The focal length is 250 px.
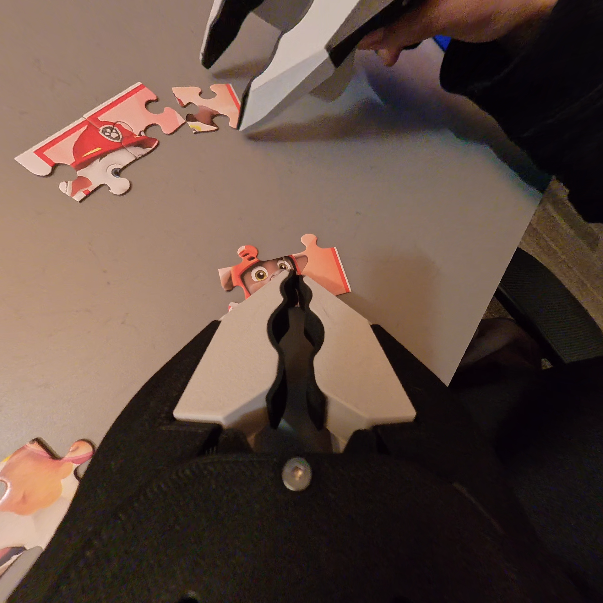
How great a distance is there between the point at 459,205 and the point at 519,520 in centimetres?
23.3

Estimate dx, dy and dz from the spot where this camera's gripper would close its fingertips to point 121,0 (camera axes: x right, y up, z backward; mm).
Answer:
(-114, 176, -7)

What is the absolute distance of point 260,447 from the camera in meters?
0.13

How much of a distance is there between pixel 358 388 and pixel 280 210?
0.13 meters

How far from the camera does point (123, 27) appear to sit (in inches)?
6.16

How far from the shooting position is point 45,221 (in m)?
0.12

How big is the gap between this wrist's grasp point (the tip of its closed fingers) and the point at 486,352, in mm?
244

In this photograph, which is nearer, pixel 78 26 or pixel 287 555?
pixel 287 555

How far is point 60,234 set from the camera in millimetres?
122

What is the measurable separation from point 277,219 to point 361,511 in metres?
0.15

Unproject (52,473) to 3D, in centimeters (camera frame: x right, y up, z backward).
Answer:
(-10.0, -6.9, -10.2)

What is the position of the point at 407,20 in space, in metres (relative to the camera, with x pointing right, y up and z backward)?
(0.060, 0.160, -0.144)

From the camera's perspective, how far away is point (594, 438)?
0.15 meters

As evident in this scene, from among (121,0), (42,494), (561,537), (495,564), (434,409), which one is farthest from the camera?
(121,0)

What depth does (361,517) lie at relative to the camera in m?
0.04

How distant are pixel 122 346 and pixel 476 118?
363 mm

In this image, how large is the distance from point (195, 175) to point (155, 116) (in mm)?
41

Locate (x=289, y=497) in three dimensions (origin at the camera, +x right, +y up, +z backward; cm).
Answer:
(-0.2, -3.6, -4.7)

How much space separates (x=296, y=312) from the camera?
152 mm

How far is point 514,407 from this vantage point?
0.630 ft

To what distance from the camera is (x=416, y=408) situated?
67 mm

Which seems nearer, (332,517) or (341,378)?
(332,517)

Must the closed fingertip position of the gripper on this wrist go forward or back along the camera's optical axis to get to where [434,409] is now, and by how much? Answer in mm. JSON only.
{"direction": "back", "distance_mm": 86}

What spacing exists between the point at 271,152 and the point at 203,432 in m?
0.17

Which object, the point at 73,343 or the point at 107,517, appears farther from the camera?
the point at 73,343

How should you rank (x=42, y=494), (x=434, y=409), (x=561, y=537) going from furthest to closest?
1. (x=561, y=537)
2. (x=42, y=494)
3. (x=434, y=409)

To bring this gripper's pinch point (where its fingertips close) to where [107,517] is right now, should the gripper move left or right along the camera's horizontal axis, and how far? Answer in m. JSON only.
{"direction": "left", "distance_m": 0.036}
